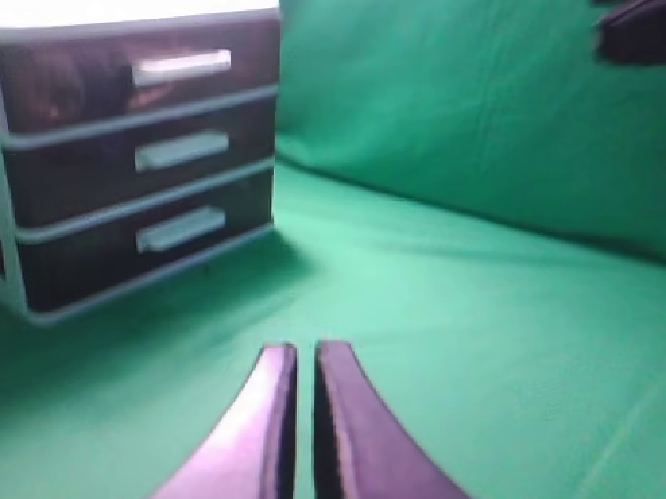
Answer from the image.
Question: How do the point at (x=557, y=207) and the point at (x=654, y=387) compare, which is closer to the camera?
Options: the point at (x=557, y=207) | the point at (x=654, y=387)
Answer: the point at (x=654, y=387)

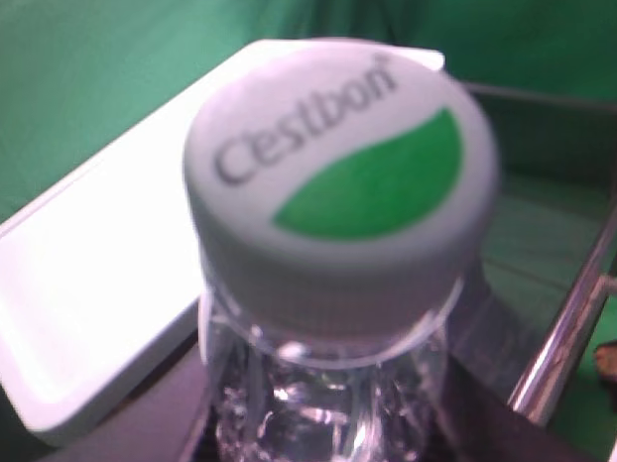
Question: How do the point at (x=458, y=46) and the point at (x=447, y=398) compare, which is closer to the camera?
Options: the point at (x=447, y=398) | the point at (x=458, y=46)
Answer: the point at (x=447, y=398)

